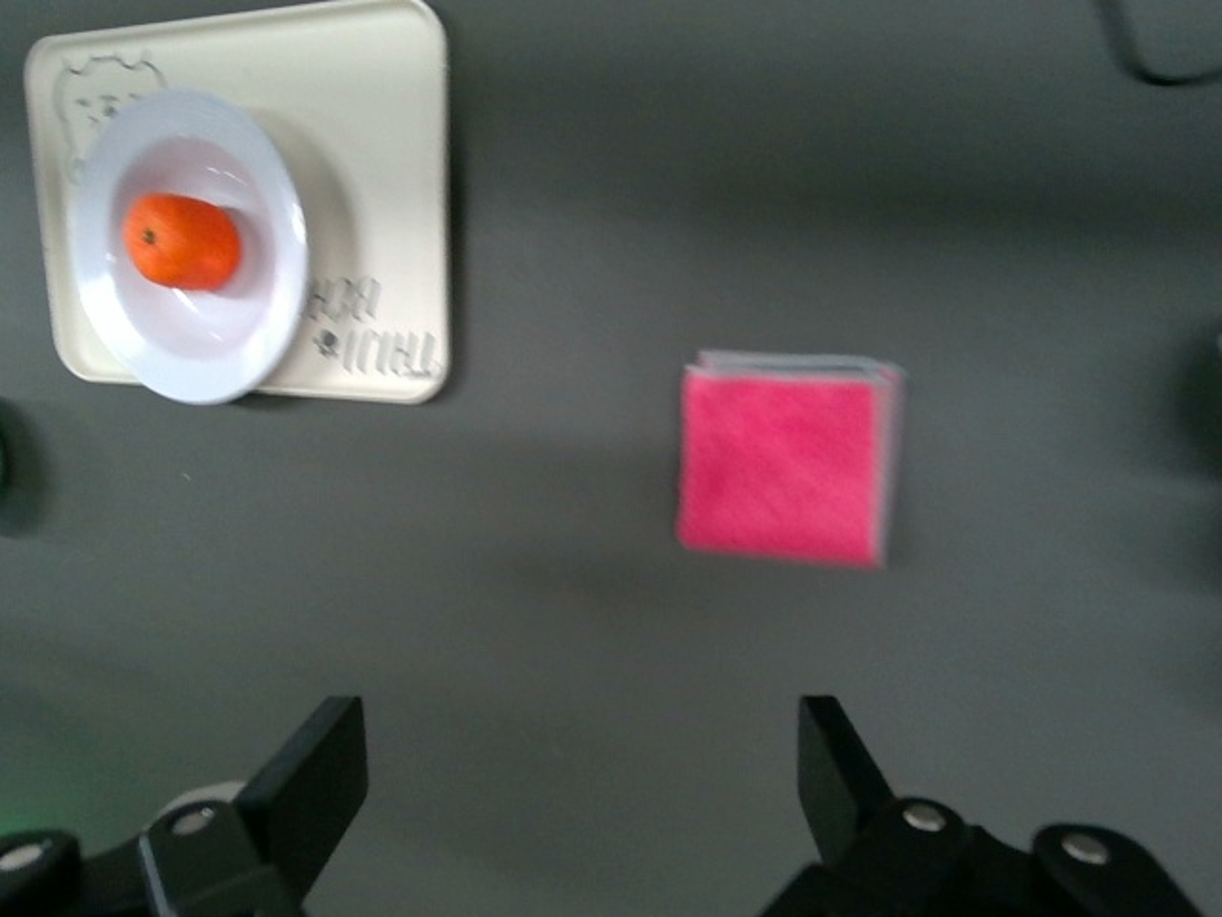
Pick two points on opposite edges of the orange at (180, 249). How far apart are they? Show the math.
Physical span ~ 6.3 cm
Edges: (174, 285), (190, 196)
Span in pixels = sqrt((190 - 174)**2 + (285 - 196)**2) = 90 px
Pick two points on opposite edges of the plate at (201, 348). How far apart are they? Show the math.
Physical span ~ 22.6 cm
Edges: (151, 94), (227, 400)
Span in pixels = sqrt((227 - 151)**2 + (400 - 94)**2) = 315 px
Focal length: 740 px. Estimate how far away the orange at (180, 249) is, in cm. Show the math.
Distance from the camera = focal length * physical span / span in pixels = 740 * 6.3 / 90 = 51.8 cm
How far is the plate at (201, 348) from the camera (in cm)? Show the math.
Distance from the camera = focal length * physical span / span in pixels = 740 * 22.6 / 315 = 53.1 cm
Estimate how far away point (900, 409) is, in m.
0.43
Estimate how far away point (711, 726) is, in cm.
49.8
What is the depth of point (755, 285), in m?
0.44
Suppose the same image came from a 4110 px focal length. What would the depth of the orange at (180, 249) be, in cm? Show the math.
Distance from the camera = focal length * physical span / span in pixels = 4110 * 6.3 / 90 = 287.7 cm
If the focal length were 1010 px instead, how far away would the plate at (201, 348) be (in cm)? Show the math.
Distance from the camera = focal length * physical span / span in pixels = 1010 * 22.6 / 315 = 72.5 cm
